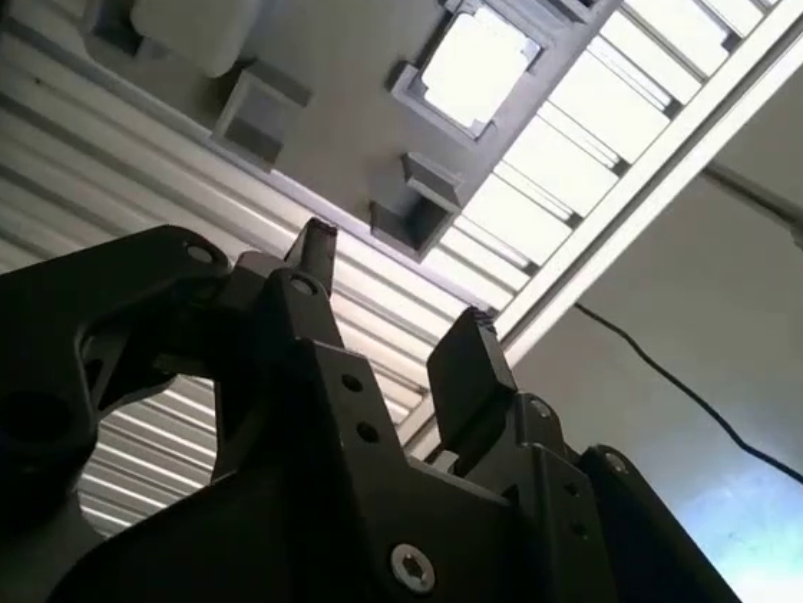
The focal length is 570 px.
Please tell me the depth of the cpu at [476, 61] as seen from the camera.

around 279 mm

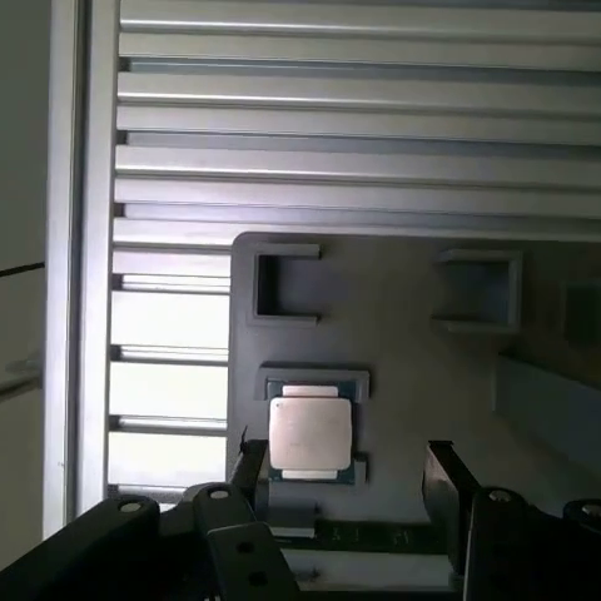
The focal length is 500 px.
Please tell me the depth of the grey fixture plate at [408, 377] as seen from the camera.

around 266 mm

